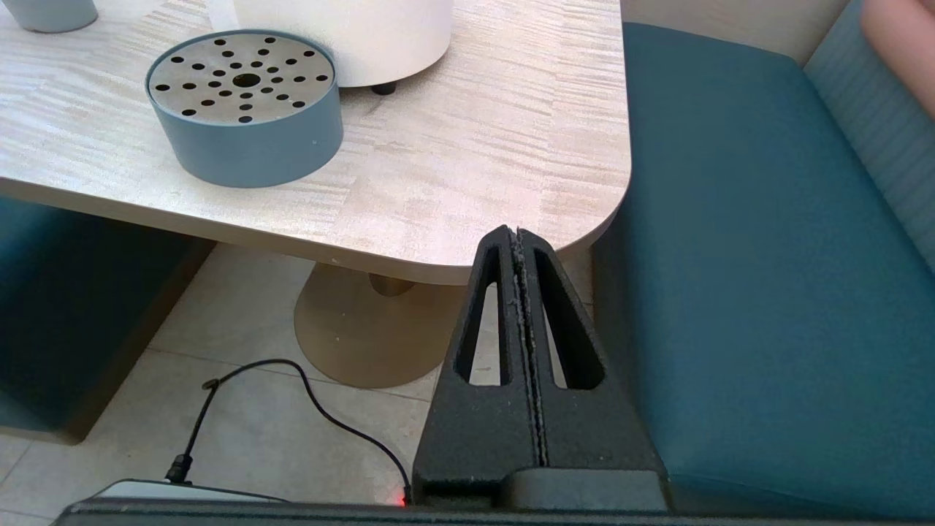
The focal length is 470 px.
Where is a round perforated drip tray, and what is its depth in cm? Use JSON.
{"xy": [235, 79], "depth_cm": 31.1}
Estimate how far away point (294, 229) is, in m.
0.294
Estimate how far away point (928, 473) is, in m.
0.543
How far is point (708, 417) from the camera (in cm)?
55.9
